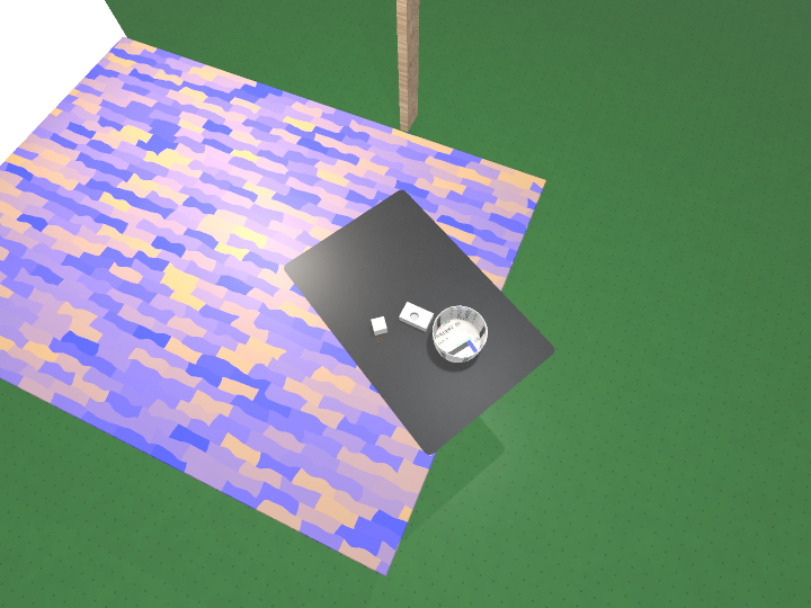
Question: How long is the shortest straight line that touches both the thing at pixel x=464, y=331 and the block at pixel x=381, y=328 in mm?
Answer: 110

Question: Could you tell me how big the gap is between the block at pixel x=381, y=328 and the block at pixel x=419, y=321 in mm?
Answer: 35

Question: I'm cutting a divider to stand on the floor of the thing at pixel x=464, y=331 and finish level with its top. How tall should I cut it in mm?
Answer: 65

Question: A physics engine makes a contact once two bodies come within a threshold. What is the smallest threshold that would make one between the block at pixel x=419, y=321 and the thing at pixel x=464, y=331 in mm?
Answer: 19

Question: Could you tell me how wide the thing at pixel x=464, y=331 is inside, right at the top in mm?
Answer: 122

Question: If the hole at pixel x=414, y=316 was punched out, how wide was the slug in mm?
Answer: 22

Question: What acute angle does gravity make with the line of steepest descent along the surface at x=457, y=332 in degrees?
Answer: 90

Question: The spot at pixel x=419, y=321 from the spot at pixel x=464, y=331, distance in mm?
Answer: 112

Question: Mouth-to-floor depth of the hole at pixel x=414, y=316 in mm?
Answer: 12

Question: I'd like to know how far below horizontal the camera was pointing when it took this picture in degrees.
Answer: 67

